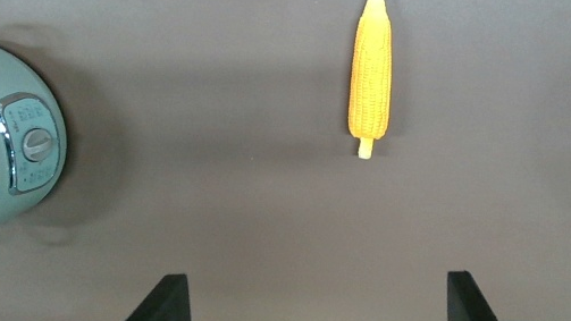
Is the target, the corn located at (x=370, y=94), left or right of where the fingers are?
That's right.
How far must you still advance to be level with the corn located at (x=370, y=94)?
37.2 centimeters ahead.
